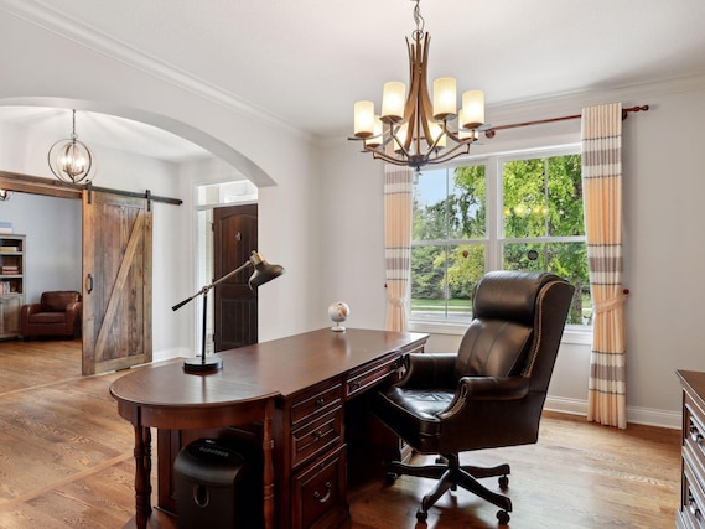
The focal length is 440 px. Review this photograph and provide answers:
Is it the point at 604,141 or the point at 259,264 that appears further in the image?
the point at 604,141

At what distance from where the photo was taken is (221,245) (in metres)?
5.62

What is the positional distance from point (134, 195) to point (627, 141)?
17.0ft

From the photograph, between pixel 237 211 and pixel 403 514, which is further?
pixel 237 211

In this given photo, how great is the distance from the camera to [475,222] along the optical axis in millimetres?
4174

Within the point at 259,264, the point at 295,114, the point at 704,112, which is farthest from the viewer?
the point at 295,114

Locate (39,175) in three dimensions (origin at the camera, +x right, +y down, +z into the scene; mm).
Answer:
(-3255, -925, 4496)

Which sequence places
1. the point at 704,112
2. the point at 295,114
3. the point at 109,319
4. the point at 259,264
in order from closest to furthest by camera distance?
the point at 259,264
the point at 704,112
the point at 295,114
the point at 109,319

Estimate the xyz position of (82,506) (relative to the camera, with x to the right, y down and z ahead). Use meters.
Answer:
(-1.41, 1.26, 2.26)

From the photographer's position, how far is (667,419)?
3429 millimetres

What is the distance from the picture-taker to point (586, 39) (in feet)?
9.16

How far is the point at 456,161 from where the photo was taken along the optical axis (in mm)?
4190

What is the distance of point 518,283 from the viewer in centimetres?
244

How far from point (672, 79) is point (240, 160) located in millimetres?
3484

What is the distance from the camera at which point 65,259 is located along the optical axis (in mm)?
8128

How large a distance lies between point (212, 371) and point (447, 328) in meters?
2.68

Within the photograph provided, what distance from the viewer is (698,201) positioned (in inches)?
132

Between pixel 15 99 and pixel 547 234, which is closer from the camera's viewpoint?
pixel 15 99

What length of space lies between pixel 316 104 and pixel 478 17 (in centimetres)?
169

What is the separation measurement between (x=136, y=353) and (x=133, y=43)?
12.8 feet

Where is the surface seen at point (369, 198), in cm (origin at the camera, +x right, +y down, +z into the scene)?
(18, -68, 457)

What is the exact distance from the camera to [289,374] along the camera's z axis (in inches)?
76.0

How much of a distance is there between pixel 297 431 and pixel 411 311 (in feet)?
9.25
